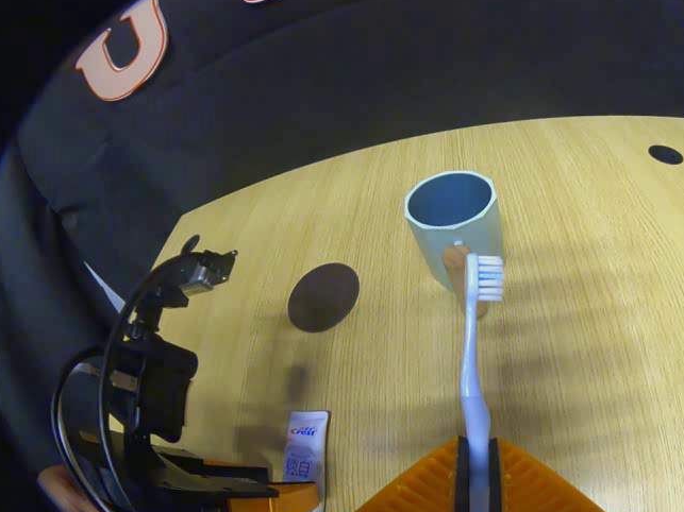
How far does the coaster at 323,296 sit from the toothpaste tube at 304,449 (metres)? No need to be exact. ~0.18 m
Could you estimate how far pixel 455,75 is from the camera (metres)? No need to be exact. ~0.41 m
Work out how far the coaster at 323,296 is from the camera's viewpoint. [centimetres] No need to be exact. ~38 cm
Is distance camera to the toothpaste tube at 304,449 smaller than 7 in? Nope
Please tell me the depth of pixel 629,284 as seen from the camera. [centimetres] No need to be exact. ~22 cm
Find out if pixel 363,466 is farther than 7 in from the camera Yep
